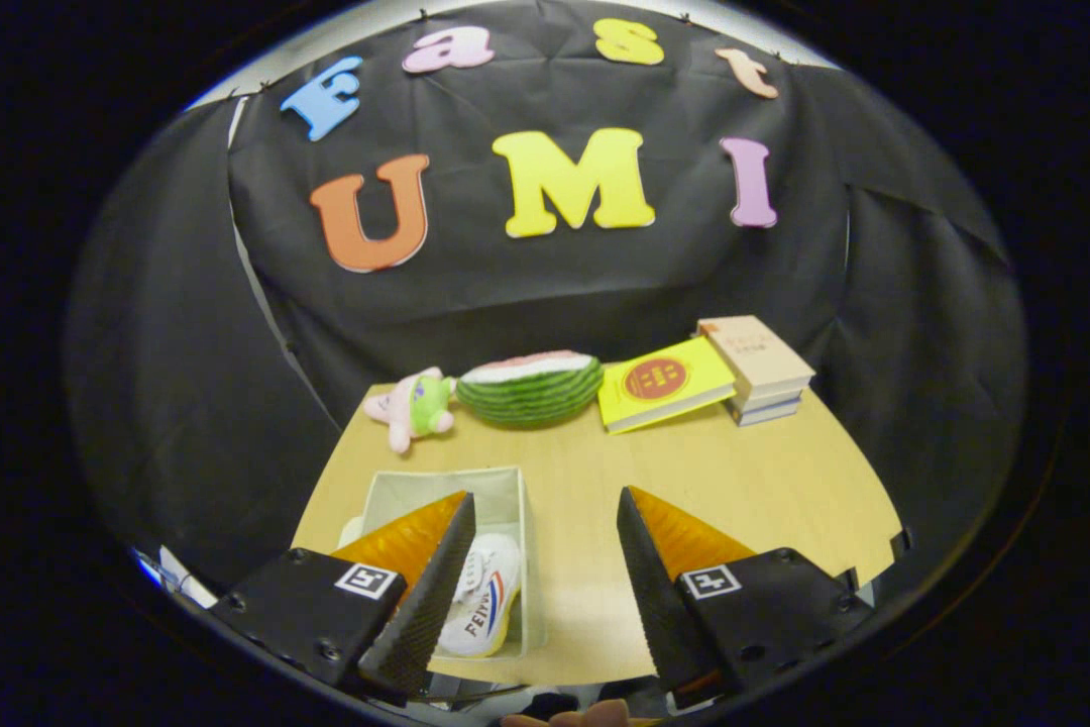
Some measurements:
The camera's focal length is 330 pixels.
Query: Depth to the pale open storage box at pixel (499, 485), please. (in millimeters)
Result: 367 mm
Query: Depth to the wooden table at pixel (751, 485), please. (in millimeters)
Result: 459 mm
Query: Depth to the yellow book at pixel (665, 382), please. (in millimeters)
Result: 634 mm
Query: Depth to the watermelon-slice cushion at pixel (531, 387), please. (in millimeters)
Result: 583 mm
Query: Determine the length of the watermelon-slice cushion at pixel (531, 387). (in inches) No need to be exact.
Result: 11 in
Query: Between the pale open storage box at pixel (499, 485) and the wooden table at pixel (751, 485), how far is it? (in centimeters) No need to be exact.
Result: 44 cm
